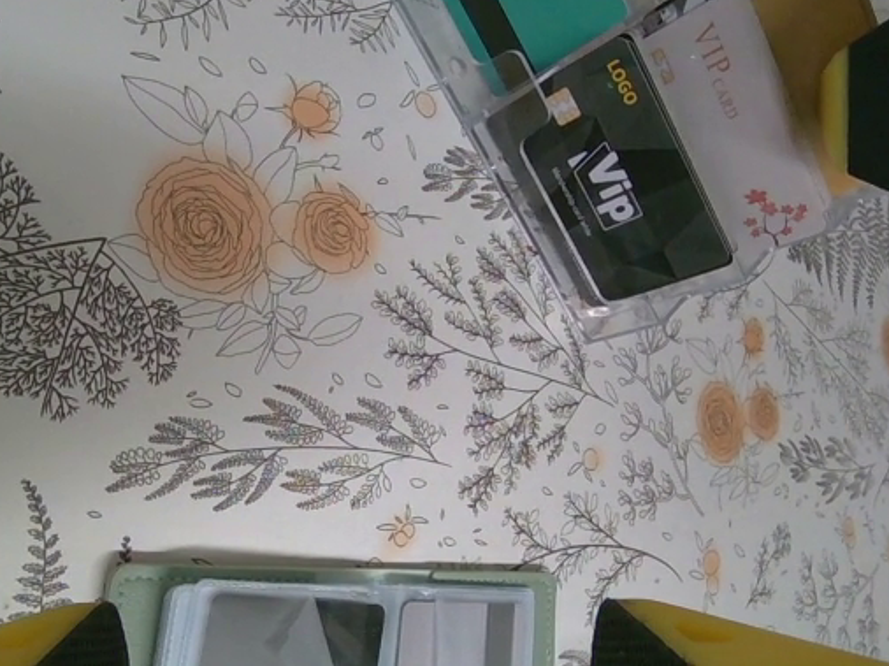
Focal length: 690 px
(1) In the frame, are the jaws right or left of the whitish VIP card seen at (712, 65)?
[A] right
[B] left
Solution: B
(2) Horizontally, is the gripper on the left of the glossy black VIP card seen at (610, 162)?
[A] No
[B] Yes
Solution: B
